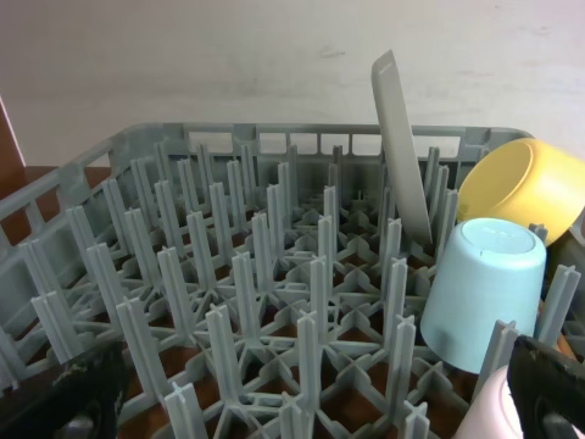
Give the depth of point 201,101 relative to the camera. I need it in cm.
60.6cm
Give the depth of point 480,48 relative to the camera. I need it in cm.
51.3cm
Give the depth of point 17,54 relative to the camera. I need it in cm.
61.5cm
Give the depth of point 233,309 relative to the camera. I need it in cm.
33.4cm
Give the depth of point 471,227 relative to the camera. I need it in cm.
25.0cm
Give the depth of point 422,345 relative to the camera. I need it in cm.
30.0cm
